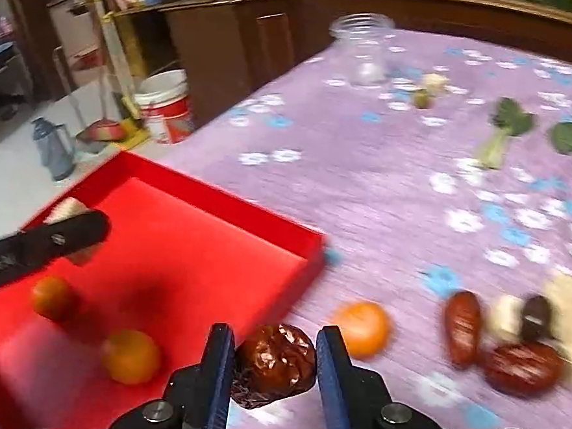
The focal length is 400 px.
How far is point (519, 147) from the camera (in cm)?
35.0
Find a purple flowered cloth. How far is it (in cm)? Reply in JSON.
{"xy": [407, 200], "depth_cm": 31.9}
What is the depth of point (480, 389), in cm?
19.4
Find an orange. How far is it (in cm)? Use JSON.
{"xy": [364, 329], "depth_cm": 21.5}
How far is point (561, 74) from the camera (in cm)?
45.9
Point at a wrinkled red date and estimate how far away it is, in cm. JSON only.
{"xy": [274, 363], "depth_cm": 11.1}
